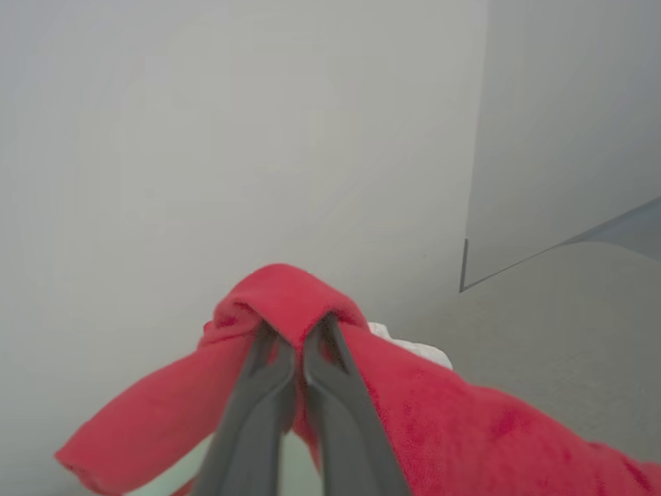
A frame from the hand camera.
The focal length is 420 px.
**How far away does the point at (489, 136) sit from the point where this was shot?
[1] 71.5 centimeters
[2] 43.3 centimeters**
1

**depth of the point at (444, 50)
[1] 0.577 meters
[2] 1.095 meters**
1

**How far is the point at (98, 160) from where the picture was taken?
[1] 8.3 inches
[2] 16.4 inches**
2

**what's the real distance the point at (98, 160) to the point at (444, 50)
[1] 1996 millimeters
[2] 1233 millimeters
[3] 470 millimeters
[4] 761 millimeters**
3

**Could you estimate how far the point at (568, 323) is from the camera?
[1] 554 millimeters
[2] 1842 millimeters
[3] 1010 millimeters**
1

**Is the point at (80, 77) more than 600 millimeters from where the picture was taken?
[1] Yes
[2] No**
2

